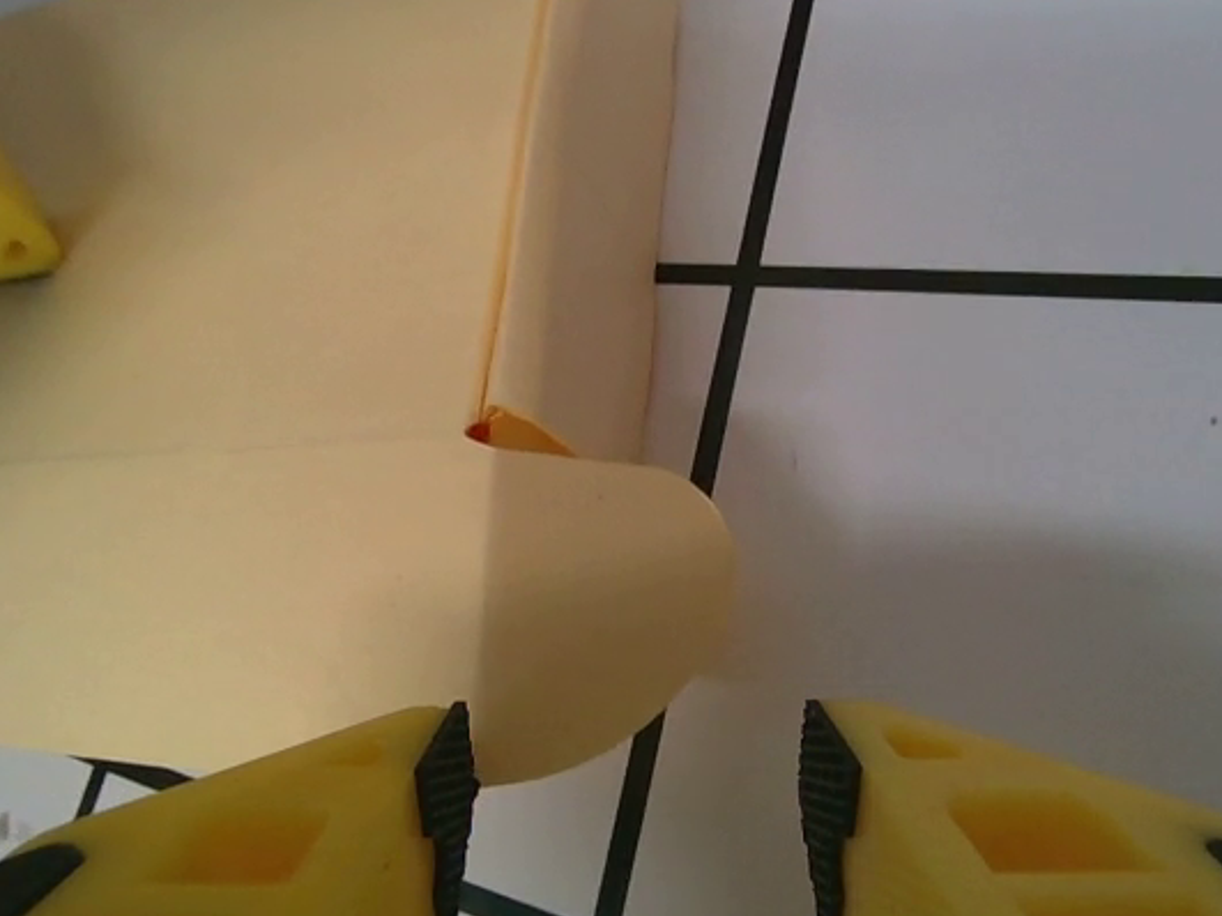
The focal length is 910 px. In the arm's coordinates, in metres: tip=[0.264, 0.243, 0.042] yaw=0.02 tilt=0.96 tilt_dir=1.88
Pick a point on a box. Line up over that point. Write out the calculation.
Box: at (275, 270)
Going straight down, the gripper lands at: (731, 772)
Offset right in the picture ~ -0.052 m
Offset up in the picture ~ 0.067 m
Picture right, in the arm's axes = (cos(yaw), sin(yaw)) = (cos(0.02), sin(0.02)) = (1.000, 0.020)
Picture up, in the arm's axes = (-sin(yaw), cos(yaw)) = (-0.020, 1.000)
Move = offset right * picture right + offset up * picture up = -0.052 * (1.000, 0.020) + 0.067 * (-0.020, 1.000) = (-0.053, 0.066) m
Target = tip + move = (0.264, 0.243) + (-0.053, 0.066) = (0.211, 0.309) m
Length of the move = sqrt((-0.053)**2 + 0.066**2) = 0.085 m
Lined up to begin with (within 0.02 m)? 0.085 >= 0.02, so no
